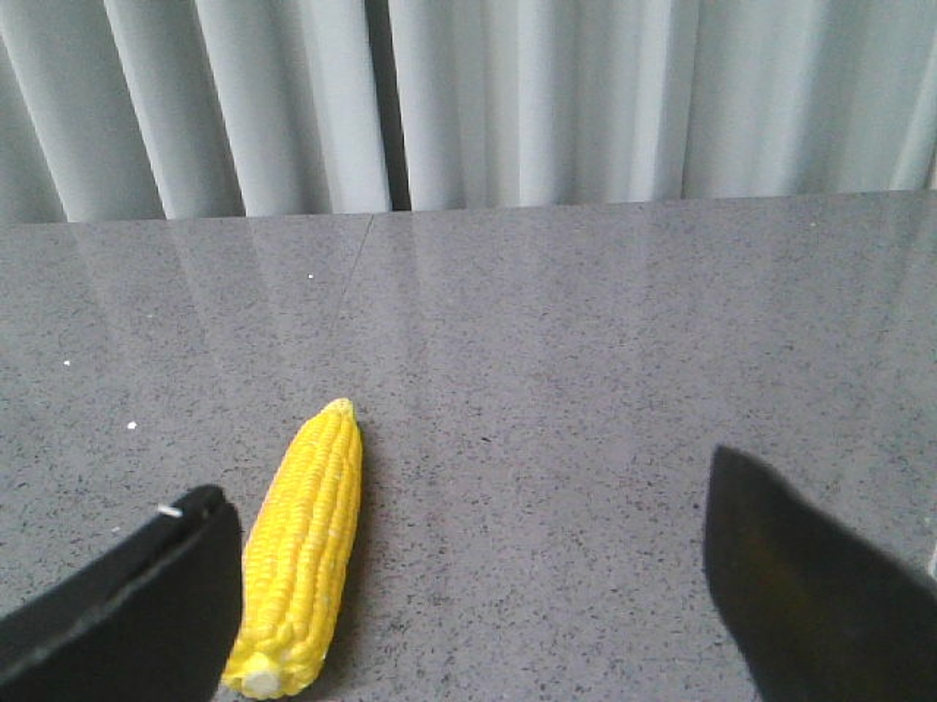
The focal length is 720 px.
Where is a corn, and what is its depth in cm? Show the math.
Location: (297, 549)
Edge pixels: (250, 537), (347, 558)
Size in pixels = sqrt((347 - 250)^2 + (558 - 537)^2) = 99 px
Actual size ≈ 4.5 cm
Distance from the camera = focal length * actual size / size in pixels = 720 * 4.5 / 99 = 32.7 cm
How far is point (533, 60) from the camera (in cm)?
66.7
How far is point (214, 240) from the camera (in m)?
0.712
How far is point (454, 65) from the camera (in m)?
0.696
